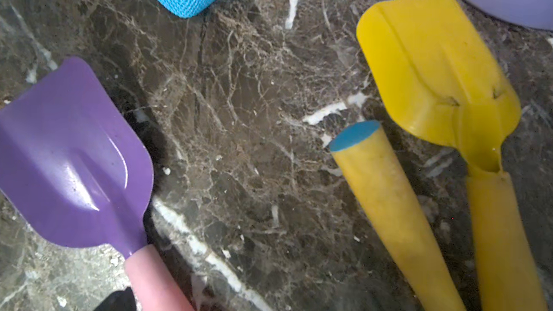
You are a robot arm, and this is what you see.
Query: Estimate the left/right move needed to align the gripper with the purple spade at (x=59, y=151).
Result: left 10.2 centimeters
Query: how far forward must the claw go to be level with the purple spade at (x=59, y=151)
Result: 7.5 centimeters
